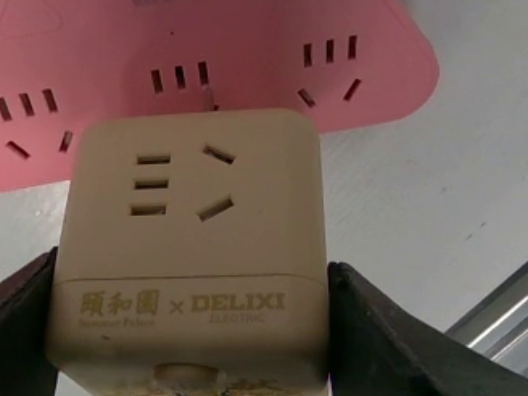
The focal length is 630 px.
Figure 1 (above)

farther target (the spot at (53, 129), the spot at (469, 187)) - The spot at (469, 187)
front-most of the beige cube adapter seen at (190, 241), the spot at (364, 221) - The beige cube adapter seen at (190, 241)
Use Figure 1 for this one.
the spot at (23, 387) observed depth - 10.9 centimetres
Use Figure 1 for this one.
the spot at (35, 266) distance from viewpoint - 12.9 centimetres
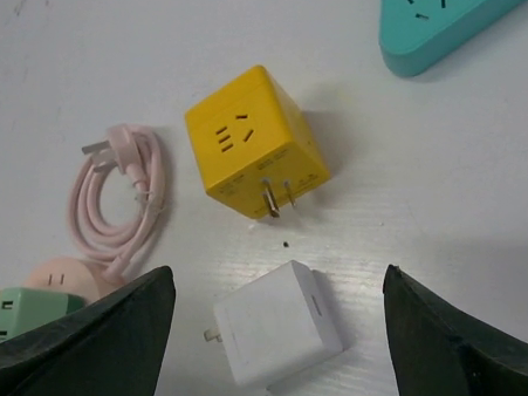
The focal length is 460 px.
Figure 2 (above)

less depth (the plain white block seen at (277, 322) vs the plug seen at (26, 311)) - The plain white block
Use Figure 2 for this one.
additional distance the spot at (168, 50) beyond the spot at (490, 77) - 14.3 centimetres
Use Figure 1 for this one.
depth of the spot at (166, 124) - 14.0 centimetres
